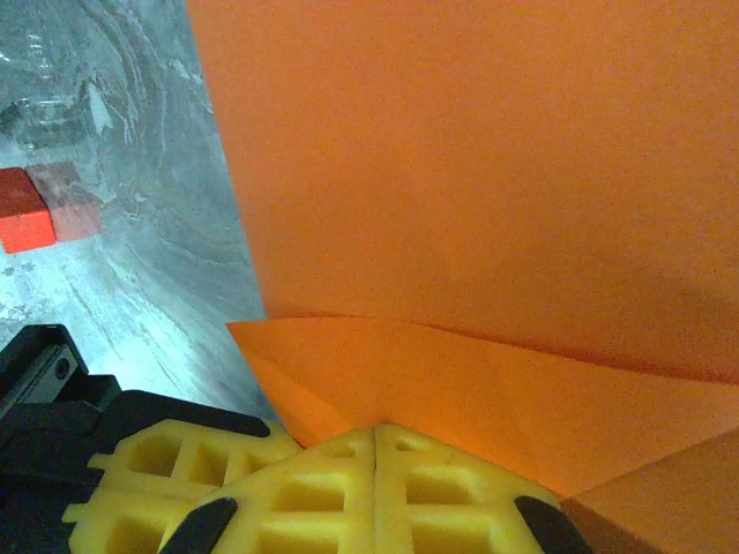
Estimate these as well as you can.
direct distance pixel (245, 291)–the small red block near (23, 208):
26.8 centimetres
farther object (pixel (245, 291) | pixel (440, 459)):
pixel (245, 291)
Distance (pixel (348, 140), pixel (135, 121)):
10.0 centimetres
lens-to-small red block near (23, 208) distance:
29.6 centimetres
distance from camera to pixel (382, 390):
8.8 centimetres
